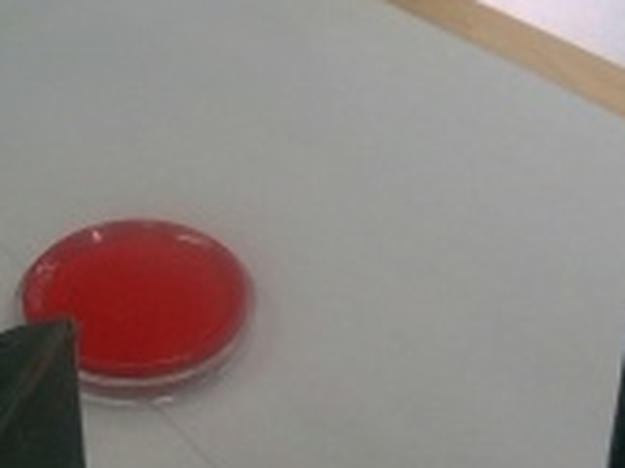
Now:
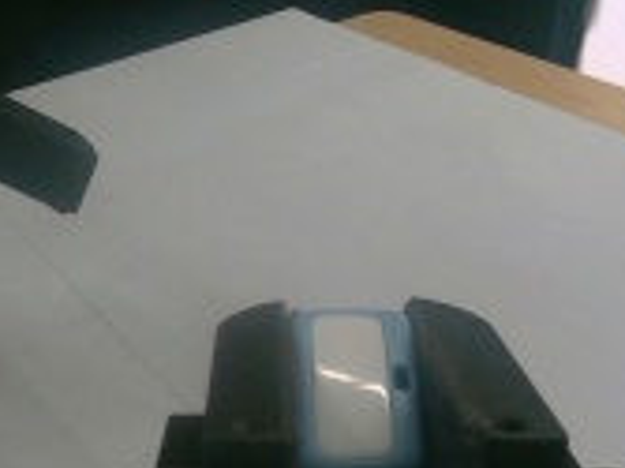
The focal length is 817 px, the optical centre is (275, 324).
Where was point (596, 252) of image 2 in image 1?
[371, 116]
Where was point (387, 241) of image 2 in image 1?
[187, 95]
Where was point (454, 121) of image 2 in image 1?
out of view
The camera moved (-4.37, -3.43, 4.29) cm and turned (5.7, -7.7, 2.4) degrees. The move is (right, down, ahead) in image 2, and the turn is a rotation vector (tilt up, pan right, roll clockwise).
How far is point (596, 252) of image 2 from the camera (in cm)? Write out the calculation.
In image 1: (371, 116)
Lens distortion: small
With the camera's turn undone = (371, 116) rotated by (-5.7, 7.7, -2.4) degrees = (474, 191)
Parallax in x = 474 - 596 = -122 px
Pixels from centre = 474 - 275 = 199 px
Depth = (focal length * move right - pixels from centre * move ahead) / parallax = (817 * (-4.37) - 199 * 4.29) / (-122) = (-3570.29 - 853.71) / (-122) = -4424 / (-122) = 36.3 cm
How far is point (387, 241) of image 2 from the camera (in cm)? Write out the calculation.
In image 1: (187, 95)
Lens distortion: small
With the camera's turn undone = (187, 95) rotated by (-5.7, 7.7, -2.4) degrees = (290, 183)
Parallax in x = 290 - 387 = -97 px
Pixels from centre = 290 - 275 = 15 px
Depth = (focal length * move right - pixels from centre * move ahead) / parallax = (817 * (-4.37) - 15 * 4.29) / (-97) = (-3570.29 - 64.35) / (-97) = -3634.64 / (-97) = 37.5 cm
